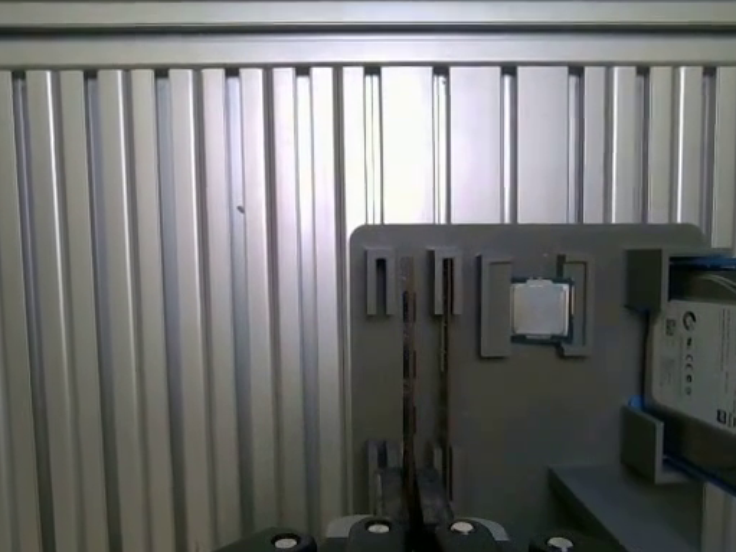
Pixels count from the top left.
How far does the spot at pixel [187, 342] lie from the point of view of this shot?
approx. 0.329 m

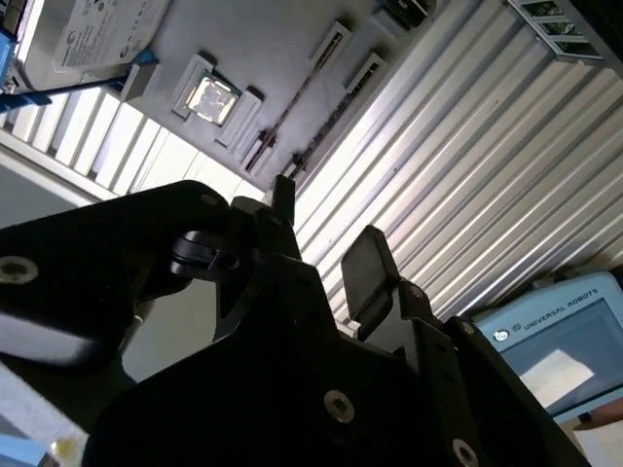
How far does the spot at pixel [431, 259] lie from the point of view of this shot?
approx. 0.418 m

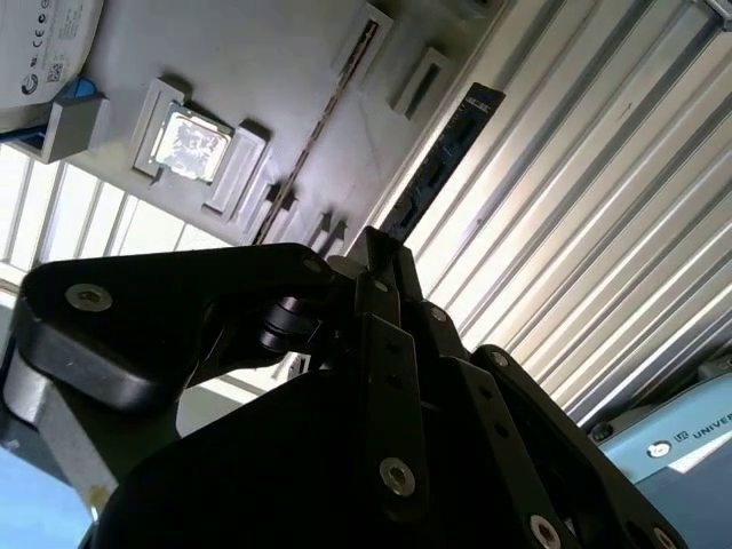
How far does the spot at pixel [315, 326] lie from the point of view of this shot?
approx. 0.108 m

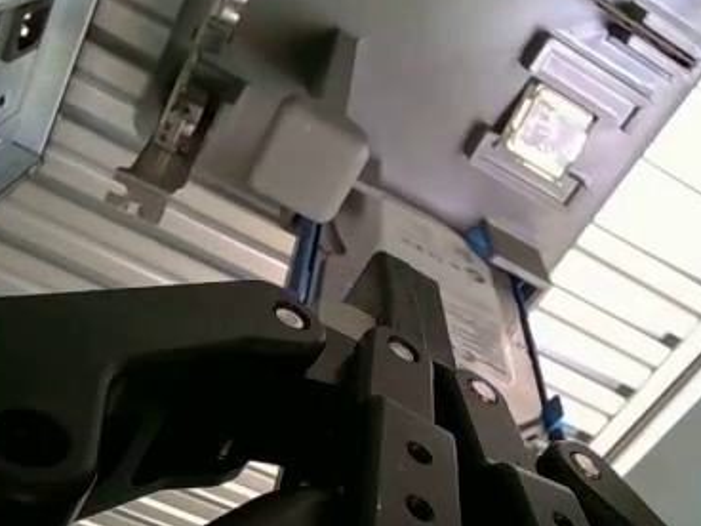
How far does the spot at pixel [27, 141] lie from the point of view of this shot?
approx. 0.361 m

